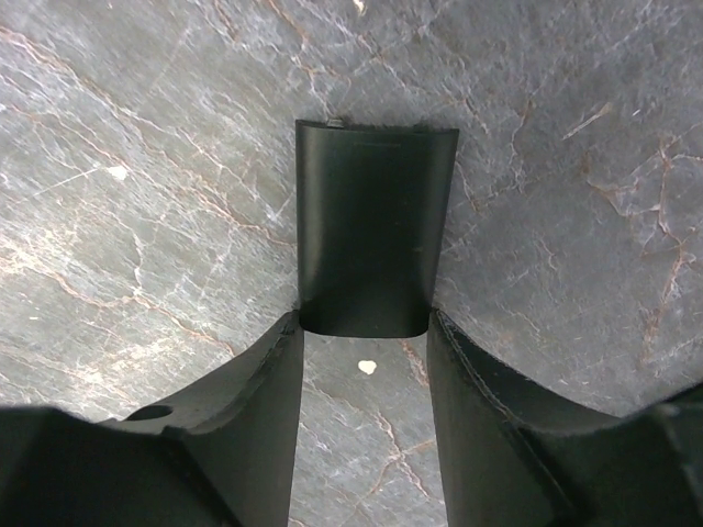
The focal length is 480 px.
Between pixel <506, 40> and pixel <107, 289>, the more distant from the lens is pixel <107, 289>.
Taking depth into account, pixel <122, 296> and pixel <506, 40> are 130 mm apart.
The range from the camera to pixel <157, 200> is 129 mm.
A straight line from pixel <107, 289> to pixel <682, 209> would be 169 mm long.
distance from pixel <397, 466> to pixel <341, 455> is roughly 25 mm
In this photo, of pixel <122, 296> and pixel <397, 466>, the one closer to the camera is pixel <122, 296>.
Comparing pixel <682, 209> with pixel <341, 455>, the object at greater depth is pixel <341, 455>.
